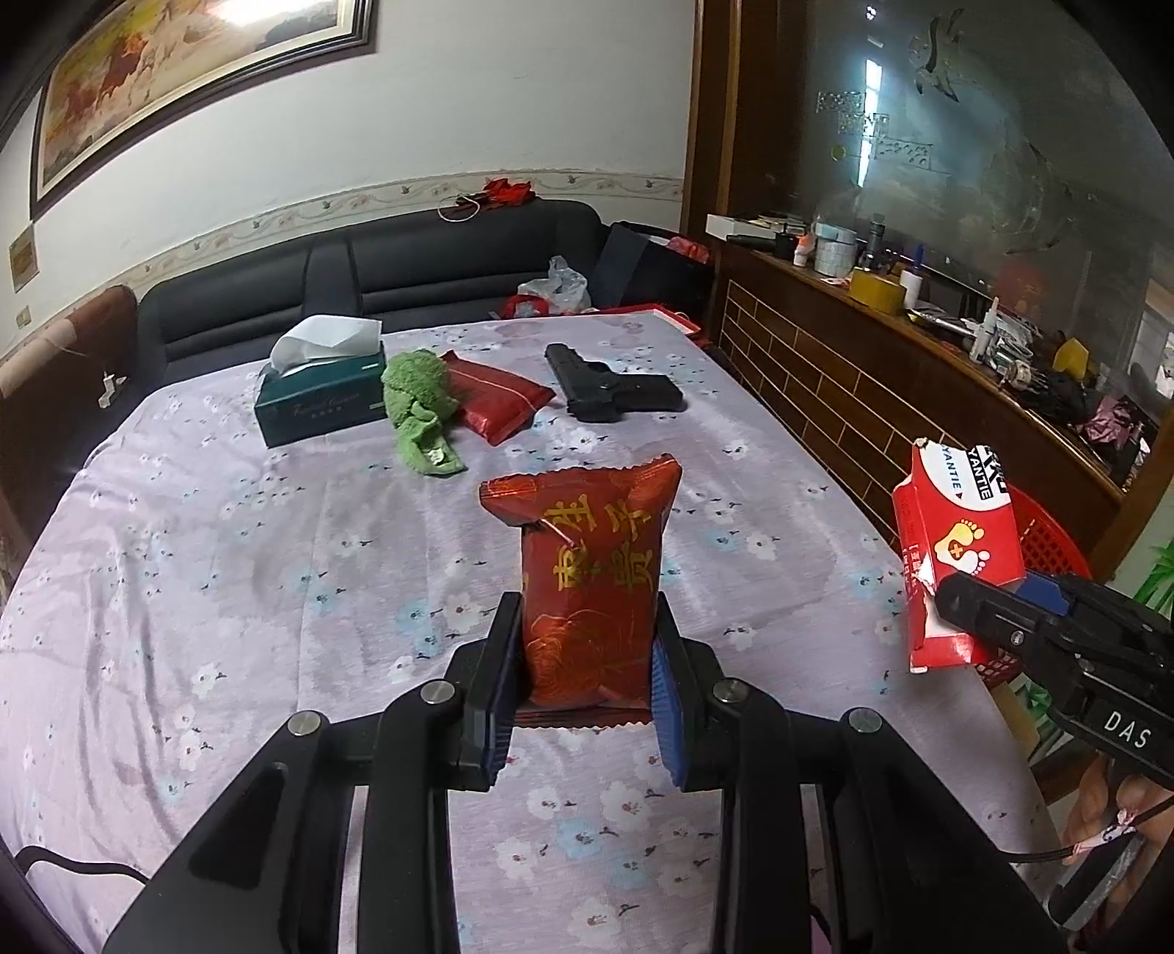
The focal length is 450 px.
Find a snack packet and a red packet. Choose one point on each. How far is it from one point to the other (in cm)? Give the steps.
Snack packet: at (593, 528), depth ≈ 9.7 cm
Red packet: at (955, 518), depth ≈ 13.2 cm
Offset in the image plane ≈ 14.3 cm
Depth offset = 13.2 − 9.7 = 3.5 cm
Total distance = √(offset in the image plane² + depth offset²) = √(14.3² + 3.5²) = 14.7 cm
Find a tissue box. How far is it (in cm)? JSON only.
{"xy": [332, 395], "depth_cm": 37.6}
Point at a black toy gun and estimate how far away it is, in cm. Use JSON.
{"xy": [596, 392], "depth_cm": 42.6}
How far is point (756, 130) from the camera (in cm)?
90.6
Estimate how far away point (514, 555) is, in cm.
29.1
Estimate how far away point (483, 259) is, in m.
1.242
